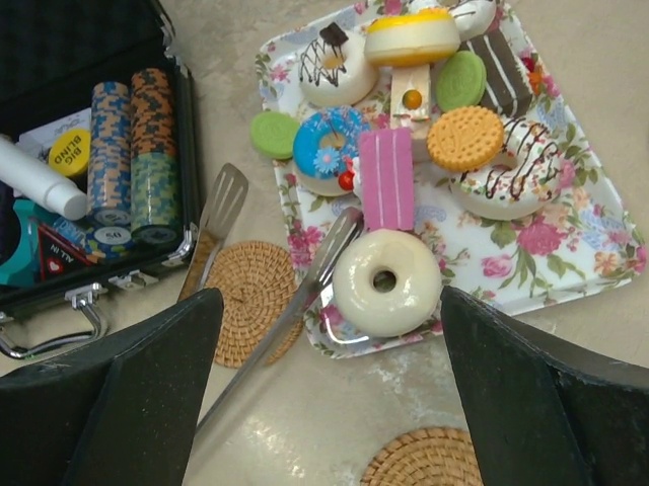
A hand sweeping in sideways from the right side of the frame would come level with which one first, the blue donut at pixel (316,162) or the yellow donut at pixel (424,37)?
The yellow donut

If you packed items into a bag while scanning the picture left to right, would the orange biscuit go in after the blue donut at pixel (316,162)?
Yes

If a scanner read this picture from top to bottom, which of the pink cake or the yellow donut at pixel (424,37) would get scanned first?
The yellow donut

In the camera's view, shifting the gripper which way, left or right, would narrow the sideways gap to the yellow donut at pixel (424,37)?
Right

Does a band rising from the image's bottom edge touch the yellow donut at pixel (424,37) before it touches the orange biscuit?
No

